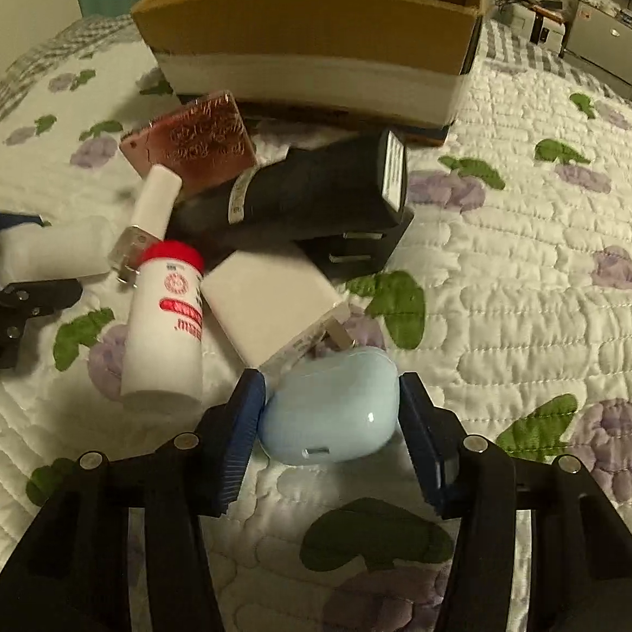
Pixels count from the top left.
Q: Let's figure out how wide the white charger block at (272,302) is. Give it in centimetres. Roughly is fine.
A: It's about 5 cm across.
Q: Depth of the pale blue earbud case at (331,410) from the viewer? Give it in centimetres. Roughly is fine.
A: 9 cm or so.
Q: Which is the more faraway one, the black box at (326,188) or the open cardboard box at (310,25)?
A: The open cardboard box is the more distant one.
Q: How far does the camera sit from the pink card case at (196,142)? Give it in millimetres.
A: It's about 165 mm away.
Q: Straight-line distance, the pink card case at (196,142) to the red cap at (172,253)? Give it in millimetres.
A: Looks like 71 mm.
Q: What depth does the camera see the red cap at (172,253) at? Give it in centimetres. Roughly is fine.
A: 14 cm.
